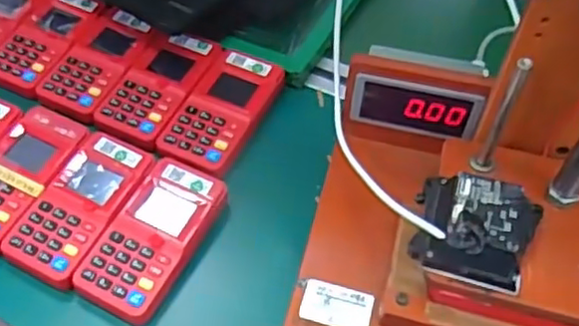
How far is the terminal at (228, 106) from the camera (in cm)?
54.0
